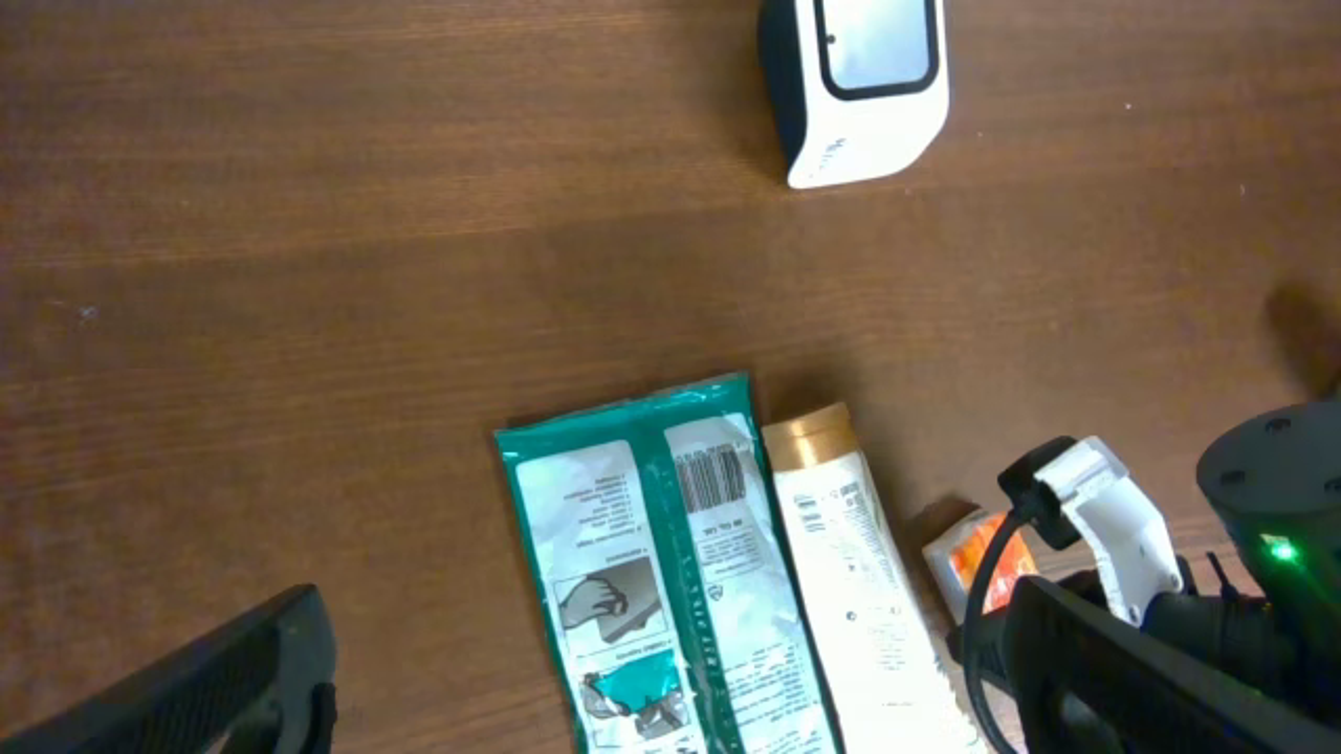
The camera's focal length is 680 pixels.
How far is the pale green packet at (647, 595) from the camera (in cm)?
36.1
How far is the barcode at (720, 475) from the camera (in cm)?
37.8
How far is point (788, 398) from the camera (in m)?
0.403
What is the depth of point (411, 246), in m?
0.371
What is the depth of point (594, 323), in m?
0.386
